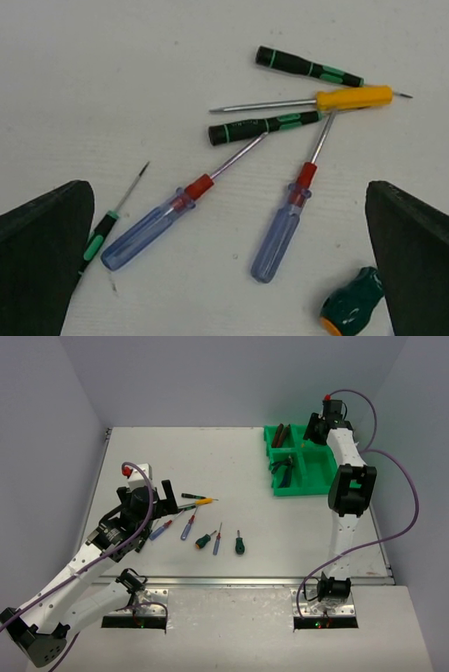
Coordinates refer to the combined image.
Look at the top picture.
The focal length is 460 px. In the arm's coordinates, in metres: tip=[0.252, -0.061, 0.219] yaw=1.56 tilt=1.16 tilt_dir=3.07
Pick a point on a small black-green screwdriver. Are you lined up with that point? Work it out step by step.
Small black-green screwdriver: pixel (103, 230)
Where the gripper would land, going straight down: (204, 234)
Gap right in the picture ≈ -0.078 m
Gap up in the picture ≈ 0.002 m
Picture right, in the arm's axes = (cos(yaw), sin(yaw)) = (cos(1.56), sin(1.56)) = (0.011, 1.000)
Picture up, in the arm's axes = (-sin(yaw), cos(yaw)) = (-1.000, 0.011)
Move = gap right * picture right + gap up * picture up = -0.078 * (0.011, 1.000) + 0.002 * (-1.000, 0.011) = (-0.003, -0.078) m
Target = tip + move = (0.252, -0.061) + (-0.003, -0.078) = (0.249, -0.139) m
Length of the move = sqrt((-0.003)^2 + (-0.078)^2) = 0.078 m
Lined up (within 0.02 m)? 0.078 >= 0.02, so no
